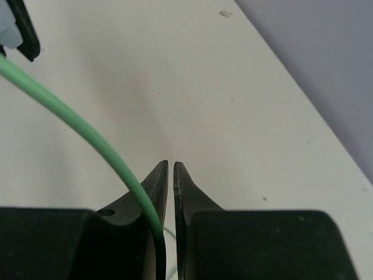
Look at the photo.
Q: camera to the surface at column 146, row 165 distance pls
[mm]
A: 435 millimetres.
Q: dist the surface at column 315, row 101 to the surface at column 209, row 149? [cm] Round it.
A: roughly 28 centimetres
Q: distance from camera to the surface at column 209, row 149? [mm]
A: I'd estimate 466 millimetres.
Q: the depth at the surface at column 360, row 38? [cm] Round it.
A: 43 centimetres or so.
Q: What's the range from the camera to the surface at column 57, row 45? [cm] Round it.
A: The camera is 52 centimetres from the surface at column 57, row 45.
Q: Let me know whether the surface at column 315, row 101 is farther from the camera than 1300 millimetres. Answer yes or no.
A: No
